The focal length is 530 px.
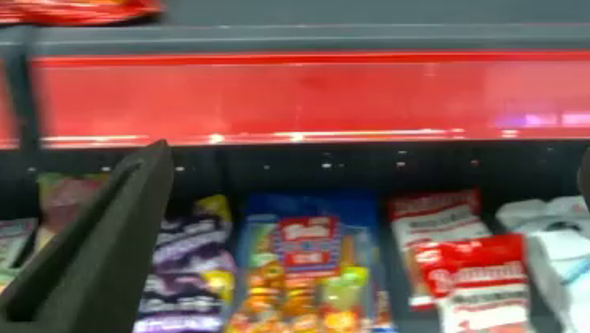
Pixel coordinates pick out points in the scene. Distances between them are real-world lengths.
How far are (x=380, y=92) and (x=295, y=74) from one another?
3.6cm

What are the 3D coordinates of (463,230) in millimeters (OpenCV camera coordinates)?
(192, 74, 585)

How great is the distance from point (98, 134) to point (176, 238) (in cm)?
39.6

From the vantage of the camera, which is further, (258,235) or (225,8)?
(258,235)

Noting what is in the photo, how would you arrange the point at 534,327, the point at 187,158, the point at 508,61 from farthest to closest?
the point at 187,158
the point at 534,327
the point at 508,61

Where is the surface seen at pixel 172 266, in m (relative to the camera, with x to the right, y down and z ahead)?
(-0.132, 0.109, 0.586)

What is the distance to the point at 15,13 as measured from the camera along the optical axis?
0.791 feet

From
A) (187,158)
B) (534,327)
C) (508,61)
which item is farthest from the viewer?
(187,158)

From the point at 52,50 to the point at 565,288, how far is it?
0.490 metres

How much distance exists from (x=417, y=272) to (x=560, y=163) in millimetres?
232

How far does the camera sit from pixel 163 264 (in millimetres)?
590

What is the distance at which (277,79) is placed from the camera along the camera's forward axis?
22.1 cm

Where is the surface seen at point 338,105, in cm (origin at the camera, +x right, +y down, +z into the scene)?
(1.8, -2.5, 22.3)

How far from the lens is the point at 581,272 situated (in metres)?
0.502

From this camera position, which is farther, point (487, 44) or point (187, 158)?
point (187, 158)

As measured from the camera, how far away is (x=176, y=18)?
0.247 m

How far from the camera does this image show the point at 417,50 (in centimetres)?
21.6

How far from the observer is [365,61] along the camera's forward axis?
0.217 m

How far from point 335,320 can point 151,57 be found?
36.4cm

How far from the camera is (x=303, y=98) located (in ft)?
0.730

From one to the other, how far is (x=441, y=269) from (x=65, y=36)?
434 millimetres

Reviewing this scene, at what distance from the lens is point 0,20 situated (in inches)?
9.49
